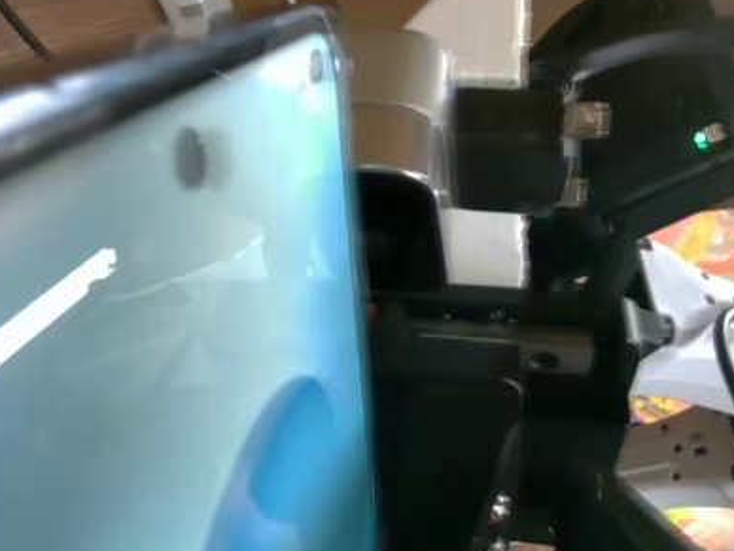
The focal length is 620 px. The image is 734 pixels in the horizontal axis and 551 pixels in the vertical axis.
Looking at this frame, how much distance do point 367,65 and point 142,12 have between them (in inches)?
12.71

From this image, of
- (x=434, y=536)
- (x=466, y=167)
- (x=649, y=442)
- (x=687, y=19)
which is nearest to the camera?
(x=466, y=167)

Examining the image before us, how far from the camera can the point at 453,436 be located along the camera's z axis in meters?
0.114

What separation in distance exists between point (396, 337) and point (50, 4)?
0.826ft

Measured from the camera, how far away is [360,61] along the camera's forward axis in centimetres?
8.0

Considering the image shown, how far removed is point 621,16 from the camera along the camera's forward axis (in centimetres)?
16.0

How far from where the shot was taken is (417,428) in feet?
0.377

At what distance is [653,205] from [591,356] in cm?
6.9

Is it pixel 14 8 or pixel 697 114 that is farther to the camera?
pixel 14 8

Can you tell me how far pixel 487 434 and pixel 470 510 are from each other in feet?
0.044

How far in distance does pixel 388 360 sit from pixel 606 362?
1.85 inches

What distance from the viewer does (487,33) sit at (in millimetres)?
86

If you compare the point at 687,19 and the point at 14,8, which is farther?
the point at 14,8

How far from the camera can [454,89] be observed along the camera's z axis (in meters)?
0.084

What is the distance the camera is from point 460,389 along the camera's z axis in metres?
0.116

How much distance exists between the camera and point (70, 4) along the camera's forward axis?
29.4 cm

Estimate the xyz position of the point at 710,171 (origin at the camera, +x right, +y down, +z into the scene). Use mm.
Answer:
(95, -29, 160)

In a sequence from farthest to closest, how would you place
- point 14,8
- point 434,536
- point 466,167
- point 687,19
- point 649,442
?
point 649,442 > point 14,8 > point 687,19 > point 434,536 > point 466,167

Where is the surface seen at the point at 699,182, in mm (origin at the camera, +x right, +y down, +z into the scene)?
(94, -26, 164)

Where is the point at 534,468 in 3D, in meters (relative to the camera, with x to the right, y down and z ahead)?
(0.039, 0.045, 0.141)

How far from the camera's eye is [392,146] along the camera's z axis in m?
0.078
